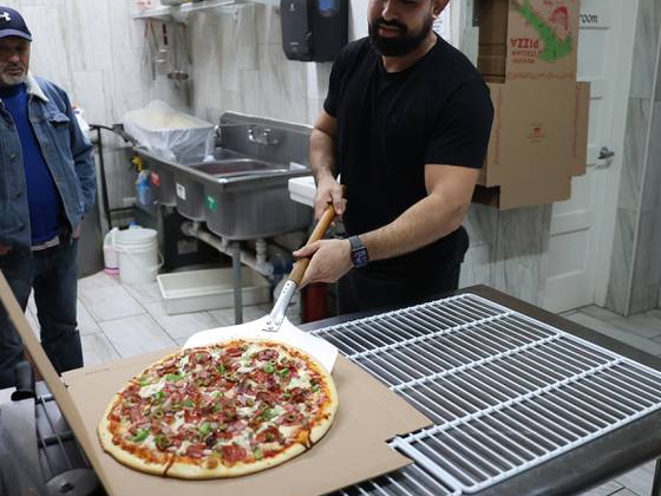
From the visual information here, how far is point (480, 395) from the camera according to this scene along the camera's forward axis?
1149 mm

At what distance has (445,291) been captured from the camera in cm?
184

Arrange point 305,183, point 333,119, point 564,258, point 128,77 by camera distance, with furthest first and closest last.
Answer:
1. point 128,77
2. point 564,258
3. point 305,183
4. point 333,119

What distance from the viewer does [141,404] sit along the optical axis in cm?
114

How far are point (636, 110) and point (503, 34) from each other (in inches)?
52.8

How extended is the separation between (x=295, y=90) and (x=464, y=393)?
2.80 meters

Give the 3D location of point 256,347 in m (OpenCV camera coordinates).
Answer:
(-0.15, 0.21, 1.37)

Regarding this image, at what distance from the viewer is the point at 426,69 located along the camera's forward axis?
174 cm

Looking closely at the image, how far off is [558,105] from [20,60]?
2214mm

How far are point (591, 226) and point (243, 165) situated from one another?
6.95 ft

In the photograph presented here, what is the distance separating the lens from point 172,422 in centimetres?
111

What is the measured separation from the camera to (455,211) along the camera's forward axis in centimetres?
161

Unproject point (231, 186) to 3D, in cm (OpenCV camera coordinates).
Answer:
(-49, -31, 319)

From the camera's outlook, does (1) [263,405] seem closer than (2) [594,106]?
Yes

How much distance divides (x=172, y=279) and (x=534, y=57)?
250cm

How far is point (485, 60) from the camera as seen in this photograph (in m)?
2.75

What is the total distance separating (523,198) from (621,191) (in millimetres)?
1180

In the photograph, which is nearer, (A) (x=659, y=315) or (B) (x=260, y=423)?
(B) (x=260, y=423)

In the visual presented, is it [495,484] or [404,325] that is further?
[404,325]

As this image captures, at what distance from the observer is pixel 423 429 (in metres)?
1.05

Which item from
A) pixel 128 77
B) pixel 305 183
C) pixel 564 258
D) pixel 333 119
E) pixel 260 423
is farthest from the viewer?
pixel 128 77

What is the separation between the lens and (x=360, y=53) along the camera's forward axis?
6.34ft

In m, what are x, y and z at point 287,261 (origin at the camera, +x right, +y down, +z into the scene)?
(-0.24, 0.08, 3.69)
